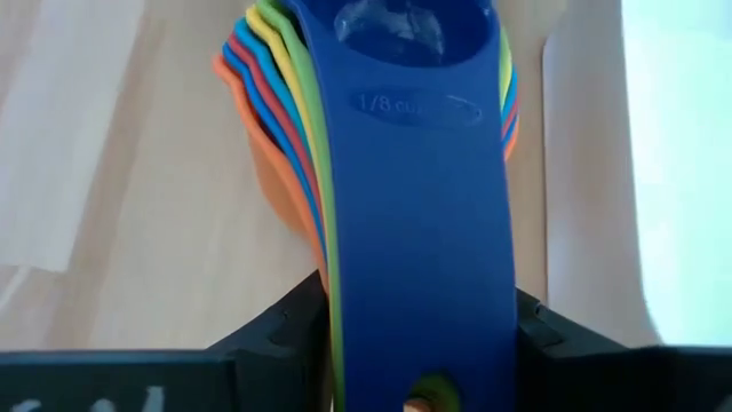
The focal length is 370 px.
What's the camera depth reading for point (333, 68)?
The depth is 68 mm.

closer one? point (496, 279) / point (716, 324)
I'd say point (496, 279).

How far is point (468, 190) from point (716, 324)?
Close to 185 mm.

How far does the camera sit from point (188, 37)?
I'd say 183 mm.

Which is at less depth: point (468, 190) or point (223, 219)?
Point (468, 190), it seems.

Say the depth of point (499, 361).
Its depth is about 66 mm.

